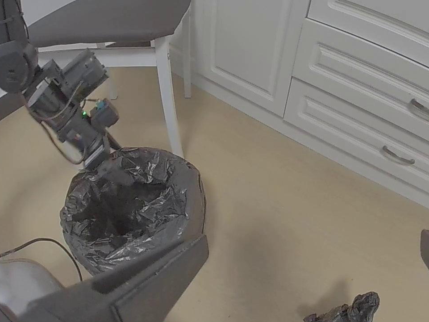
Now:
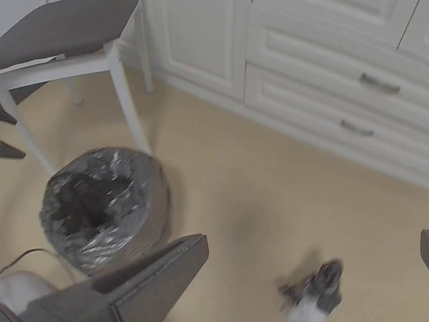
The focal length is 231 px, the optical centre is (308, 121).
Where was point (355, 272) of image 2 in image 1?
[385, 307]
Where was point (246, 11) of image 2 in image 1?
[298, 26]
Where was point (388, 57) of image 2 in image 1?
out of view
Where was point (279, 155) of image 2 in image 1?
[314, 176]
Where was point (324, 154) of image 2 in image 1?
[359, 180]
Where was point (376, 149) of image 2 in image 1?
[415, 180]
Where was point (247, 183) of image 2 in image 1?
[279, 201]
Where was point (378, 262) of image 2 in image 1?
[409, 298]
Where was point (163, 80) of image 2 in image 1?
[201, 87]
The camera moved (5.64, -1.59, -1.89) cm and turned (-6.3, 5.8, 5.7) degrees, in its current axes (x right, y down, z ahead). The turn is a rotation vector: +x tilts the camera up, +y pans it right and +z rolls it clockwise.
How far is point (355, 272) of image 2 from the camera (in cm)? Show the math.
In image 1: (385, 307)
Lens distortion: too large to triangulate
Depth ≈ 55.3 cm
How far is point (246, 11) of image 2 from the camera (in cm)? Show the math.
In image 1: (298, 26)
Lens distortion: too large to triangulate
Depth ≈ 59.8 cm
